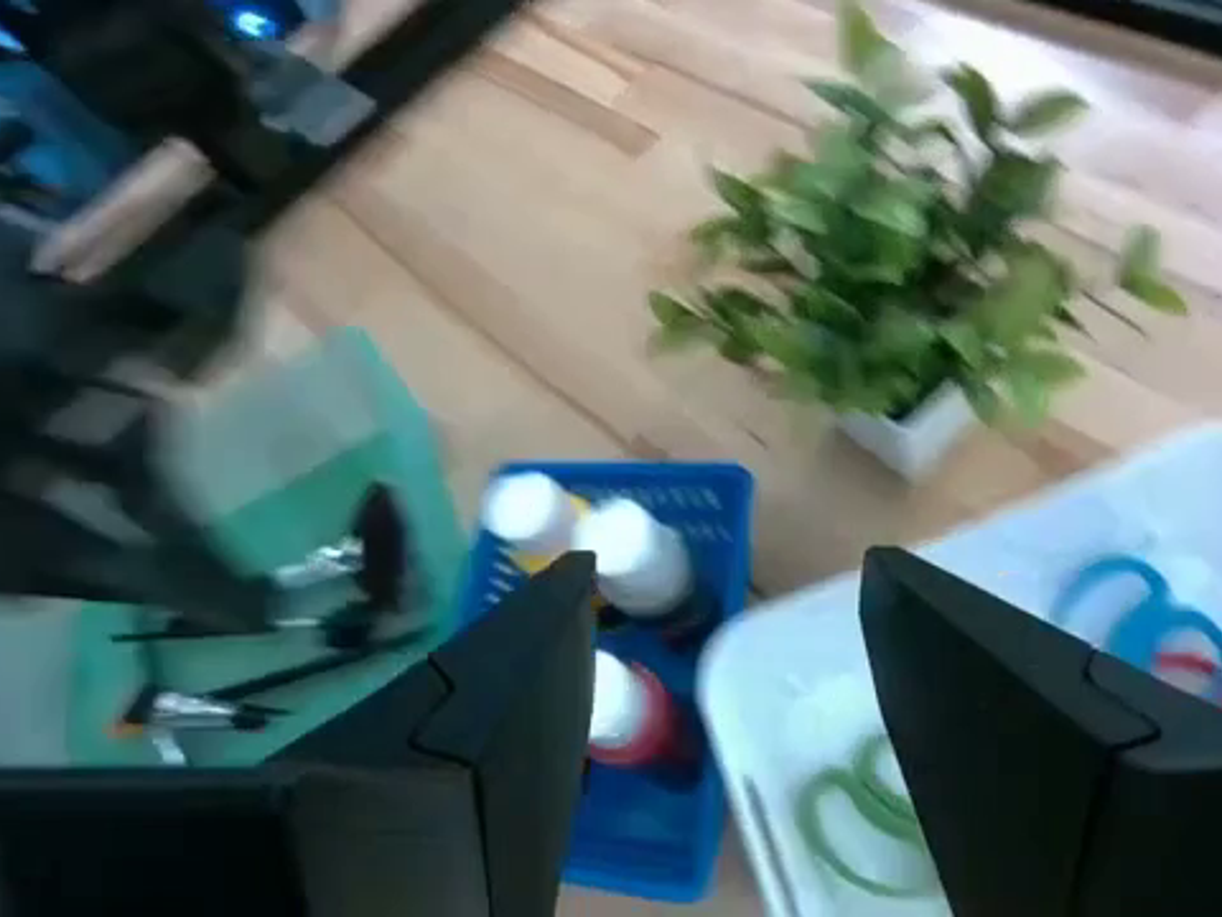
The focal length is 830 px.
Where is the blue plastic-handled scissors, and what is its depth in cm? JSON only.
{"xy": [1162, 615], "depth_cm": 29.4}
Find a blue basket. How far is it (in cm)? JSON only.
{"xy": [647, 831], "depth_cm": 31.9}
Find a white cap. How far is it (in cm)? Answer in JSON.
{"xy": [617, 689], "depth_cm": 26.0}
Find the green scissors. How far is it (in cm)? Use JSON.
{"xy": [856, 780], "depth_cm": 30.3}
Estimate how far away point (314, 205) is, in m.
0.586
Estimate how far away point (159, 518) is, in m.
0.252
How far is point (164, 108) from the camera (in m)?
0.508
